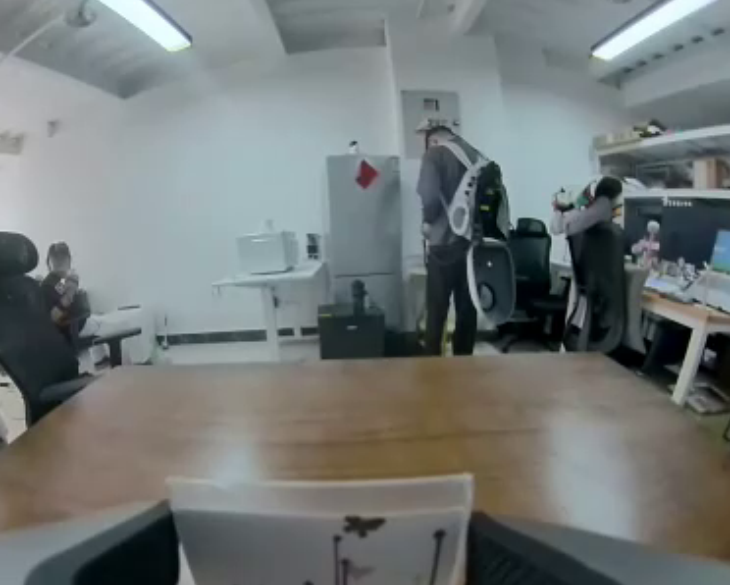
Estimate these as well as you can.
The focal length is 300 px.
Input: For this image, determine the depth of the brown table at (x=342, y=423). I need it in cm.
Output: 33.3 cm.
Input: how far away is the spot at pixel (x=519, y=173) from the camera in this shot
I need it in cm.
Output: 264.8 cm.
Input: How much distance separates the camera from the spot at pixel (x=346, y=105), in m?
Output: 2.509 m.
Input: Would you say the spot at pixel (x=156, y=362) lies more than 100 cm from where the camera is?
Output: Yep.
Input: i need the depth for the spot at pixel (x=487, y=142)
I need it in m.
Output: 2.450 m.
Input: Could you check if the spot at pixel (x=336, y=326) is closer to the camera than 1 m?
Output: Nope.
